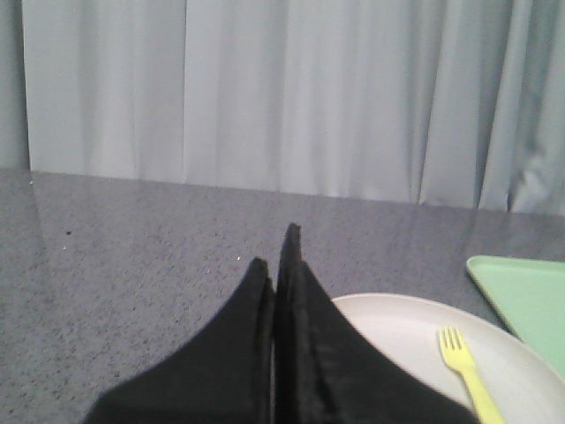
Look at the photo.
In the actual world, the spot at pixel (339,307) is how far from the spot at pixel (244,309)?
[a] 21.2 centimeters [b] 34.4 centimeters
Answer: b
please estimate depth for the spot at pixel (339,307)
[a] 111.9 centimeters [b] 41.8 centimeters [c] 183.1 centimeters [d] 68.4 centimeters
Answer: b
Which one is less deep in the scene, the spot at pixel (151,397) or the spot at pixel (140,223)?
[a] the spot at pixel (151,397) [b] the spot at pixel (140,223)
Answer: a
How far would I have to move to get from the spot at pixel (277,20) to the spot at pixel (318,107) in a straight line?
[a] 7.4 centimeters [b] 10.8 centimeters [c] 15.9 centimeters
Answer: c
